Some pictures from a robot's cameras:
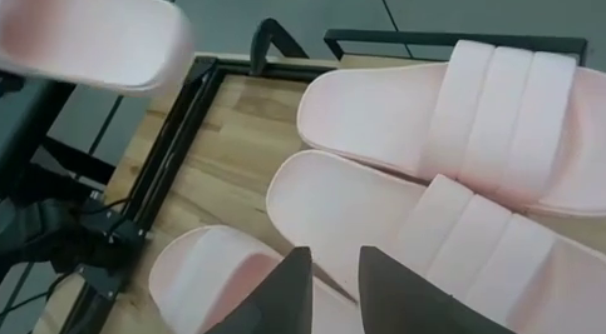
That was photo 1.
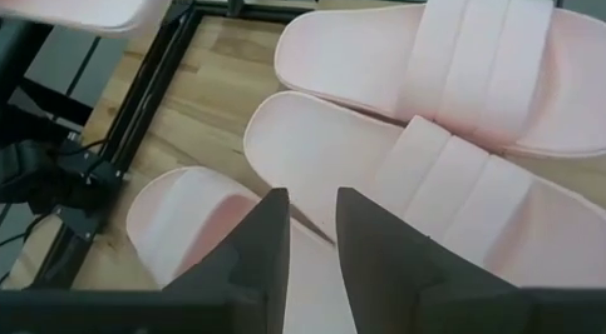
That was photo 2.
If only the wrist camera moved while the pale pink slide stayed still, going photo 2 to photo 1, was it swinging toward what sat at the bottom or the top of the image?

the top

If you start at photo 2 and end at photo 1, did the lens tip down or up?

up

